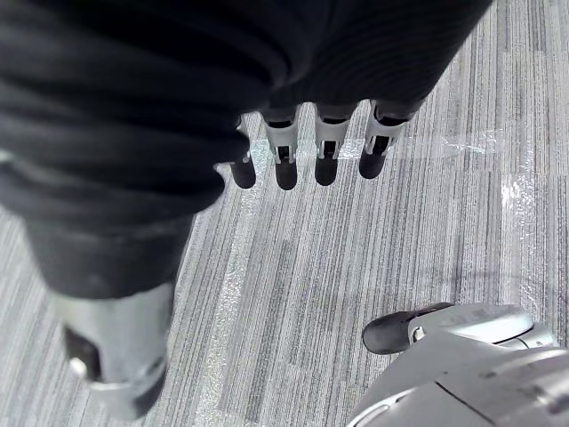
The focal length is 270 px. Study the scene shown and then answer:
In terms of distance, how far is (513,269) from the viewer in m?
0.492

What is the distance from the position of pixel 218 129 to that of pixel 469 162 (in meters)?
0.649

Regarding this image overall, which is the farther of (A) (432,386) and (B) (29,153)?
(A) (432,386)

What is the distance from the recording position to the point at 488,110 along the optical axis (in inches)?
22.34

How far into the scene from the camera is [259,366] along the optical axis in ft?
1.788

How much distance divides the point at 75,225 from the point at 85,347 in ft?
0.111

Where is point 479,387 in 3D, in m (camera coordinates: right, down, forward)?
(0.077, 0.062, 0.101)

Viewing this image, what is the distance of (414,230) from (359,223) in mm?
108

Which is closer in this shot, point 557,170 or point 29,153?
point 29,153

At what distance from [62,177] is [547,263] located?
2.263 feet

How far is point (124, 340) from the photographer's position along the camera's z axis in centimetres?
7.0

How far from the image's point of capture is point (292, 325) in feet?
1.809

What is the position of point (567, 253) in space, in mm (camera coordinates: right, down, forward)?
(527, 53, 477)

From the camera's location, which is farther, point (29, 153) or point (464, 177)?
point (464, 177)

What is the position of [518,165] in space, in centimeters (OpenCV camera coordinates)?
(48.1, -11.8, 53.1)

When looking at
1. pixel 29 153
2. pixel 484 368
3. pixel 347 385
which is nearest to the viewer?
pixel 29 153

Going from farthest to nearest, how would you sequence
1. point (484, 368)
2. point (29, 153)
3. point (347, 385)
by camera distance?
point (347, 385), point (484, 368), point (29, 153)

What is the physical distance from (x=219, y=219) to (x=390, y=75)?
60.4 centimetres

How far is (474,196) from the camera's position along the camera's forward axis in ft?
1.759

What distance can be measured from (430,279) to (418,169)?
0.230 meters

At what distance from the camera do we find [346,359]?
51.6 cm

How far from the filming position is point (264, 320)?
0.565 m

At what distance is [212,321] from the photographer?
591 mm
